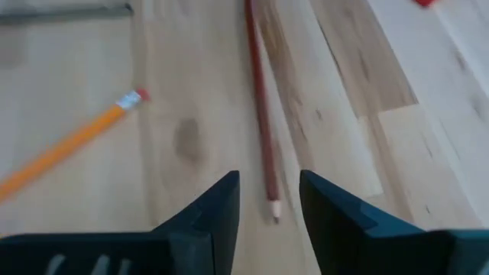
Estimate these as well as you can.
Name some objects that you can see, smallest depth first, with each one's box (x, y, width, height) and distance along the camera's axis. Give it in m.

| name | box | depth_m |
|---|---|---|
| orange pencil | [0, 89, 148, 113] | 0.154 |
| red object | [244, 0, 36, 202] | 0.162 |
| red object | [136, 89, 14, 12] | 0.172 |

